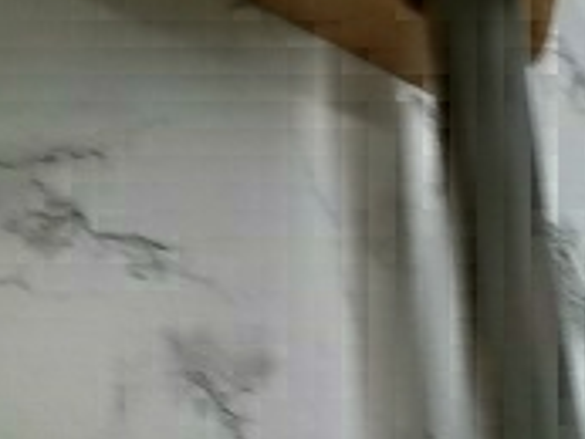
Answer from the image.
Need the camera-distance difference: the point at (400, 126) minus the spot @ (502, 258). 4.4 centimetres
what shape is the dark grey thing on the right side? long, straight and bar-like
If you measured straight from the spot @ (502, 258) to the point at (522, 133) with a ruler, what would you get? 2.1 centimetres
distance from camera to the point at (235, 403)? 15.8 centimetres
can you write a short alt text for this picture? a blurry close-up of a white marble-patterned surface with a grey bar and something orange-brown at the top.
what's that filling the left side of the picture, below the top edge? it's a white surface with dark grey marble-style veins.
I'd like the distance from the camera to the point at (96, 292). 14.6 centimetres
